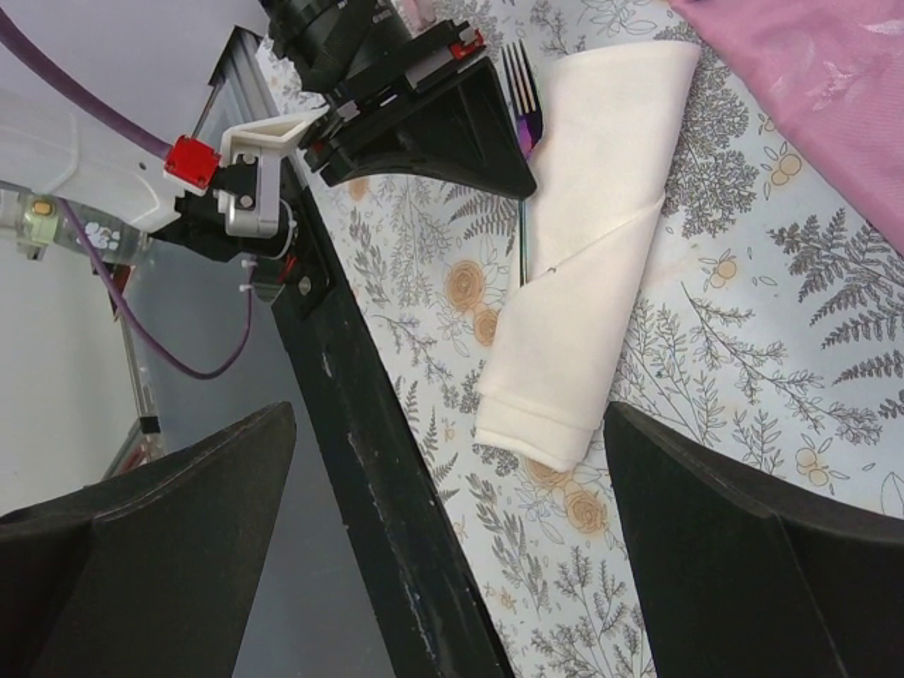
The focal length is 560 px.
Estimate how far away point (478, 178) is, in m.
0.314
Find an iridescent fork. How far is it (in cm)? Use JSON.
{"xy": [523, 88], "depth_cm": 33.0}
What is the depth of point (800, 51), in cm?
27.3
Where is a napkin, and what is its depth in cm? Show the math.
Pixel: (613, 99)
Edges: (525, 455), (627, 45)
Size in pixels = sqrt((627 - 525)^2 + (455 - 45)^2) = 422 px
Physical size: about 24.6 cm
Depth = focal length * physical size / size in pixels = 560 * 24.6 / 422 = 32.6 cm
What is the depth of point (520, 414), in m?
0.350
